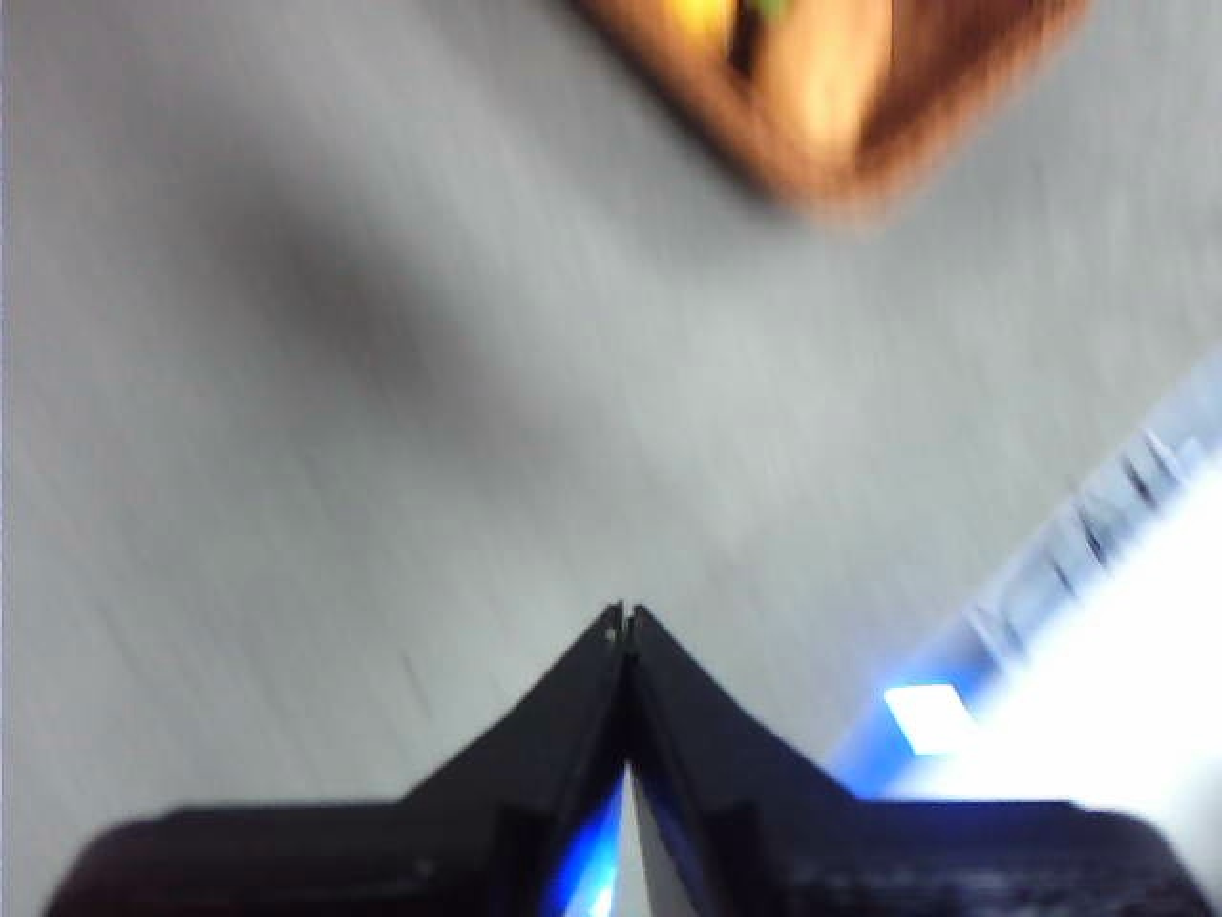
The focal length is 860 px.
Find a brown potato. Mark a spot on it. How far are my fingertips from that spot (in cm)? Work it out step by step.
Where the fingertips would meet: at (624, 634), depth ≈ 13.3 cm
Brown potato: at (825, 56), depth ≈ 40.3 cm
Forward = object depth − fingertip depth = 40.3 − 13.3 = 27.0 cm
Right of the fingertips ≈ 9.3 cm
Down from the fingertips ≈ -21.4 cm
Total distance = √(forward² + right² + down²) = √(27.0² + 9.3² + (-21.4)²) = 35.7 cm
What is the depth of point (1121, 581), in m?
0.417
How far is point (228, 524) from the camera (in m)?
0.389
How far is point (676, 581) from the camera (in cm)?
39.9
